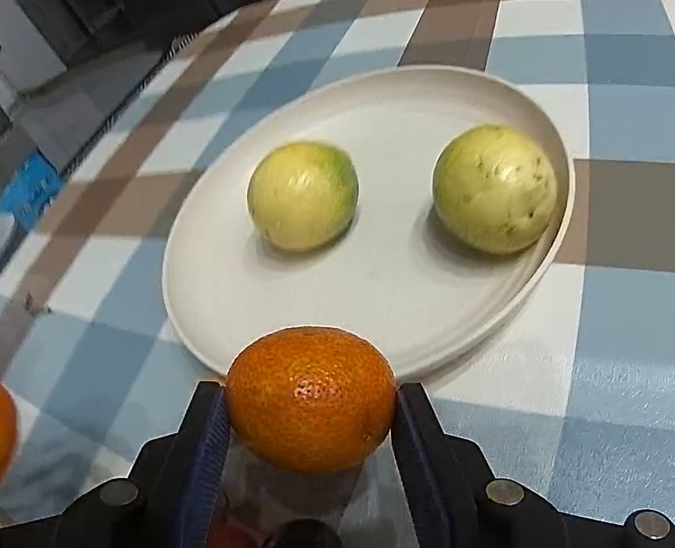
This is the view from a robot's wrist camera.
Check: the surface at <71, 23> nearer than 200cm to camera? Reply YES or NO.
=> NO
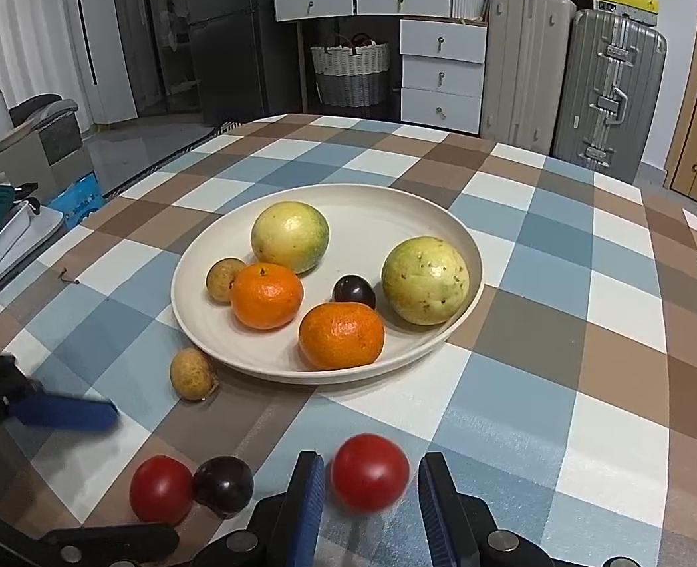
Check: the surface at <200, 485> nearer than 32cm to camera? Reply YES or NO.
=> YES
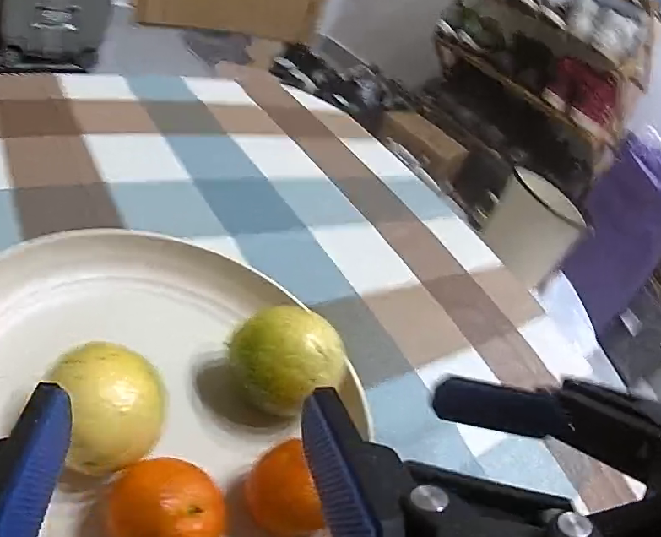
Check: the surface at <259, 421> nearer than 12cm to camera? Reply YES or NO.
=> NO
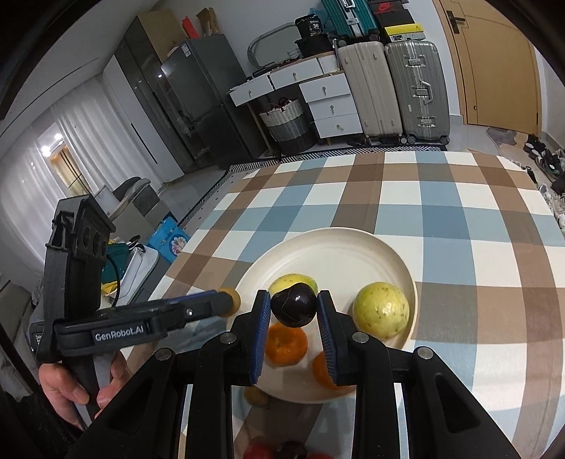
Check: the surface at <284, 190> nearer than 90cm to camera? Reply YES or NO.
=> YES
